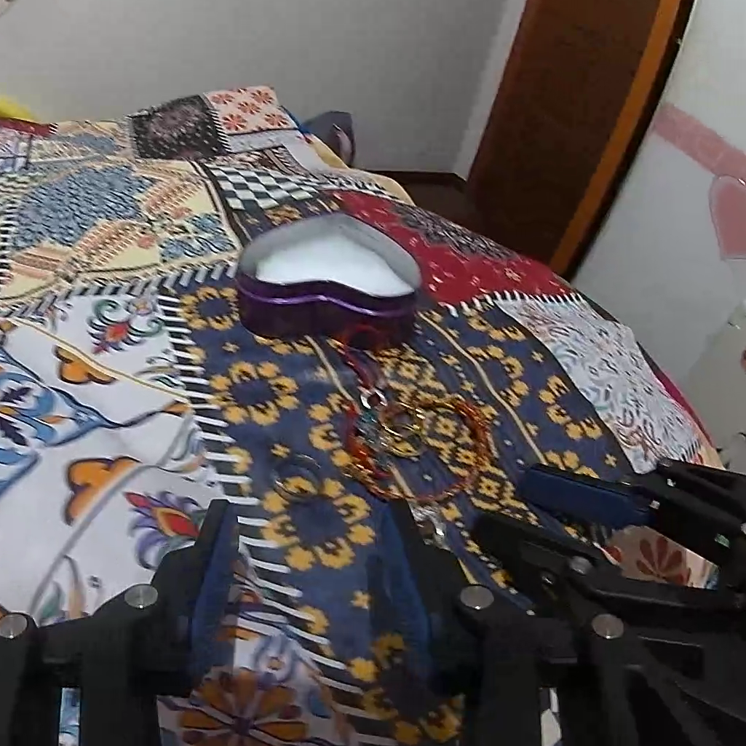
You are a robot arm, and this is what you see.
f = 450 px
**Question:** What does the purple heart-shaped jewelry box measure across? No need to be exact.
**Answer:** 10 centimetres

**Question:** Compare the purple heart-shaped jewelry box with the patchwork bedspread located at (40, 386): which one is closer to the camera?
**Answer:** the patchwork bedspread

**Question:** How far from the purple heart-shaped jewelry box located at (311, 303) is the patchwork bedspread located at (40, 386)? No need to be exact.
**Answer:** 14 centimetres

